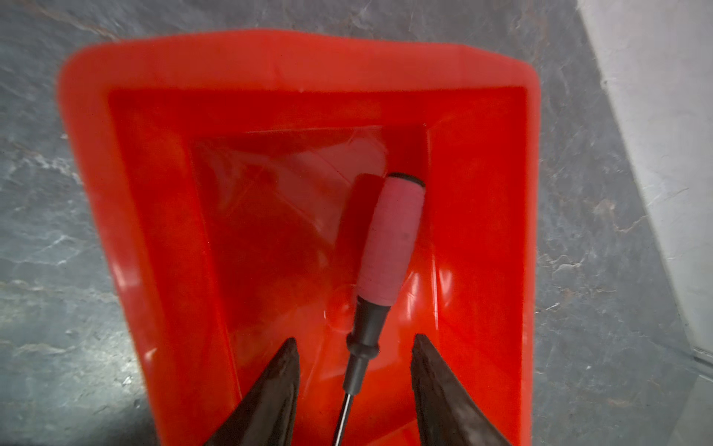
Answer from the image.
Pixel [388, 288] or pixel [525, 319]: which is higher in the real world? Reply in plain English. It's pixel [525, 319].
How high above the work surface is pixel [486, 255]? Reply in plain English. It's 3.9 centimetres up.
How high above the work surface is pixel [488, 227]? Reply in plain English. Its height is 4.0 centimetres.
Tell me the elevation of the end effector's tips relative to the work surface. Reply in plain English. The tips are 4.6 centimetres up.
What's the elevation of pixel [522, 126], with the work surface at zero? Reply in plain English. It's 5.5 centimetres up.
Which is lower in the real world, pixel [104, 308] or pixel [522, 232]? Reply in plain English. Pixel [104, 308] is lower.
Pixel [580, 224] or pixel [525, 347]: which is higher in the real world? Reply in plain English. Pixel [525, 347] is higher.
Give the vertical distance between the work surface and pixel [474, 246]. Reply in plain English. It's 3.2 centimetres up.
